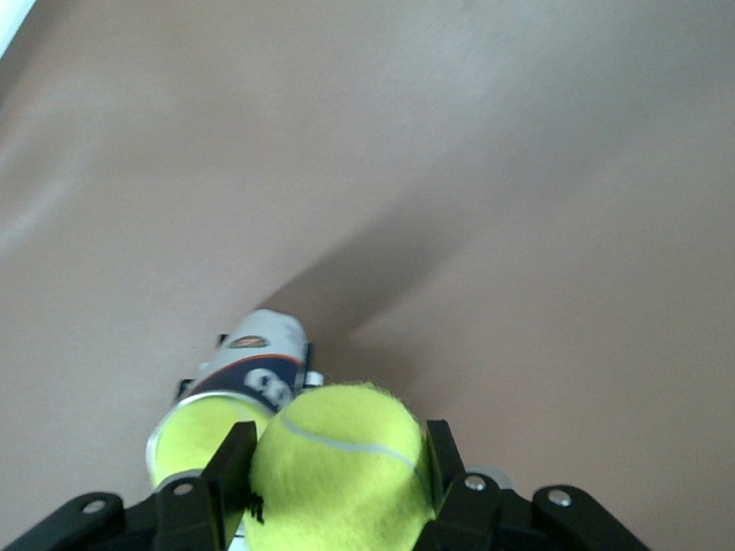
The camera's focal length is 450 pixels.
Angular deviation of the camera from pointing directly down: 12°
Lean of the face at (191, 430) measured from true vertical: 52°
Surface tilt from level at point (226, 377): 90°
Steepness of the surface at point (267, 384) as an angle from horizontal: 89°
